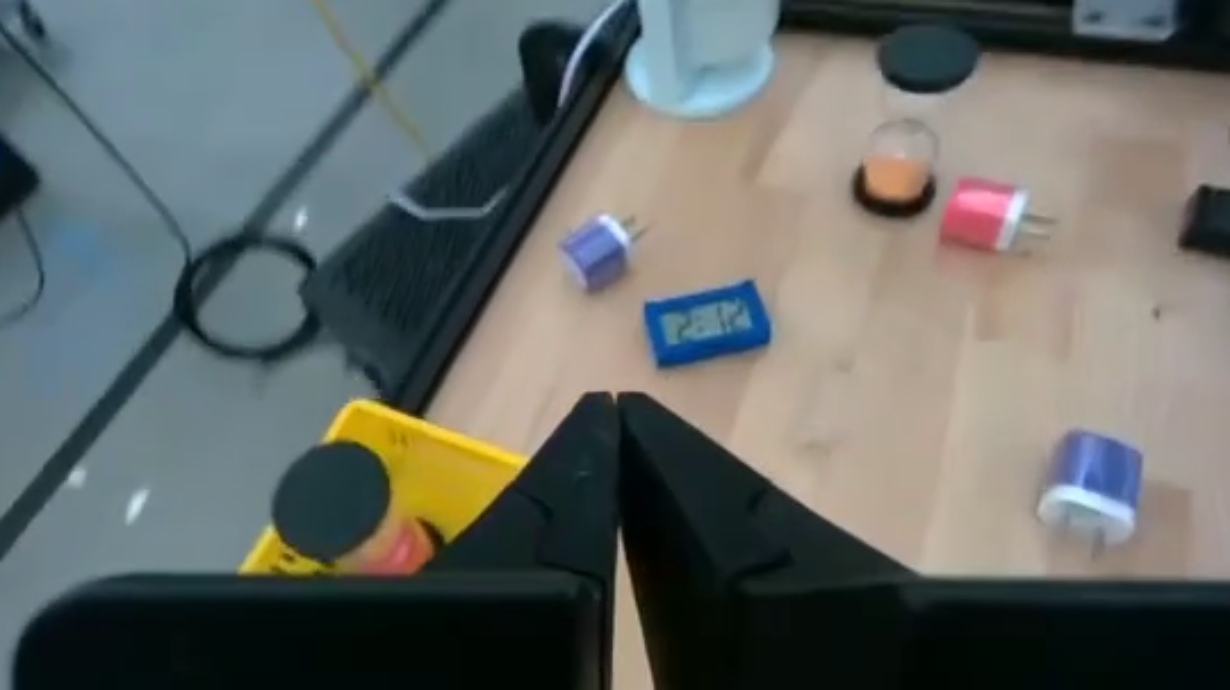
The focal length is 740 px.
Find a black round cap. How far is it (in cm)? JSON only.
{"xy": [928, 51], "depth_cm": 35.8}
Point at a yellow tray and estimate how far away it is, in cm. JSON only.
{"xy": [452, 472], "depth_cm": 35.2}
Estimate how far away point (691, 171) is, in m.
0.470
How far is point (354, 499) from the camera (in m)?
0.272
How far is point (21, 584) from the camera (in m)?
1.331
